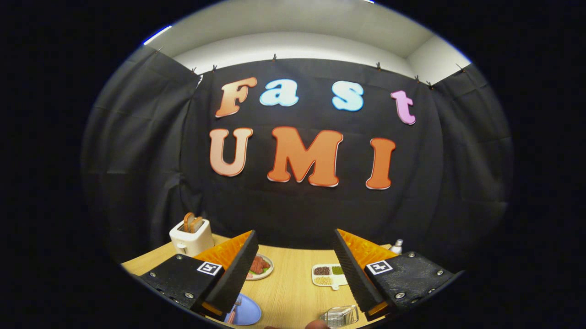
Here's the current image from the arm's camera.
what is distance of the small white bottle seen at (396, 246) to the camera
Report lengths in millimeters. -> around 359 millimeters
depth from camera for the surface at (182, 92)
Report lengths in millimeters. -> around 695 millimeters
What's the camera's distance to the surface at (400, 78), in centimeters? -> around 64.9 centimeters
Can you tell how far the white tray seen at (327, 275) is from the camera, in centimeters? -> around 40.4 centimeters
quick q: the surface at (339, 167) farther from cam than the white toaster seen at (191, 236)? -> yes
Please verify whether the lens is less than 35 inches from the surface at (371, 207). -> yes
